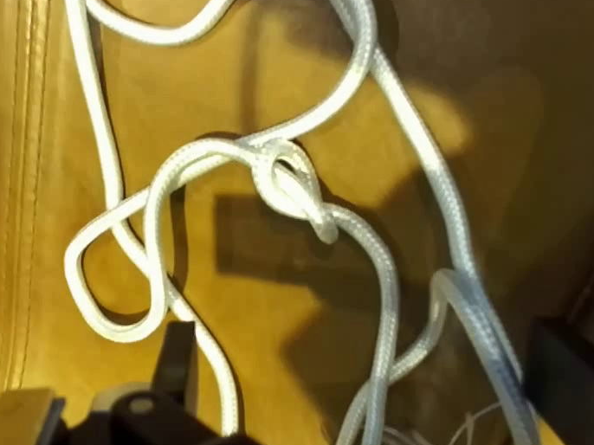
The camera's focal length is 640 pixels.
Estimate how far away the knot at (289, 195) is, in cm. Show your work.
Physical span ≈ 1.9 cm
Edge pixels: (267, 204), (318, 184)
Span in the image = √((318 - 267)² + (204 - 184)²) = 55 px
Distance = focal length × physical span / span in the image = 640 × 1.9 / 55 = 22.1 cm
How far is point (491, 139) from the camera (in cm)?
20.7
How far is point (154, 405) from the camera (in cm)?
11.6
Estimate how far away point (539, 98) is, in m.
0.200
